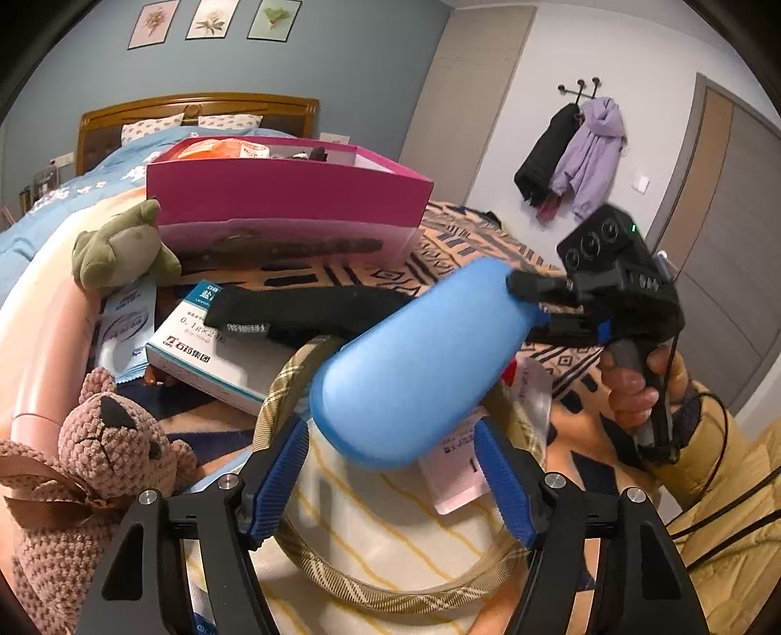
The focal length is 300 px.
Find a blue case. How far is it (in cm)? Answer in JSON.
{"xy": [402, 384], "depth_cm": 11.9}
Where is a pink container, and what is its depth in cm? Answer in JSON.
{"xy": [361, 203], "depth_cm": 27.6}
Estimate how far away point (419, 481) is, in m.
0.142
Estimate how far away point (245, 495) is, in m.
0.068
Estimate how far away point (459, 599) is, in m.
0.079
